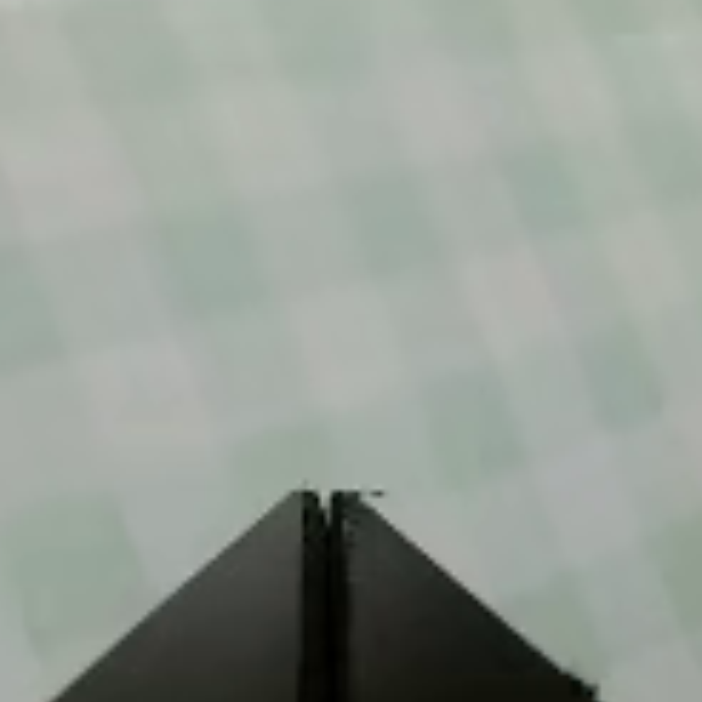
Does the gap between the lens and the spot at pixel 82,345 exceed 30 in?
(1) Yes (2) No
(2)
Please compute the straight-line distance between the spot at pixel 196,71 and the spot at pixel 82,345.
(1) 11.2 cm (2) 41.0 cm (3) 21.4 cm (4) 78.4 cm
(1)
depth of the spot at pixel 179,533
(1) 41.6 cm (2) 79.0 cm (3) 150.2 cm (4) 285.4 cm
(1)
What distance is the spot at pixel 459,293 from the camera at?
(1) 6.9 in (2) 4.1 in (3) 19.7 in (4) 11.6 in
(3)
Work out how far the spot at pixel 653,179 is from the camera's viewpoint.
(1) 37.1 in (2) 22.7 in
(2)
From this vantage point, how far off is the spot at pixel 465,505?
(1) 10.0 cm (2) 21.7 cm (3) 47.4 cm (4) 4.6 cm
(3)
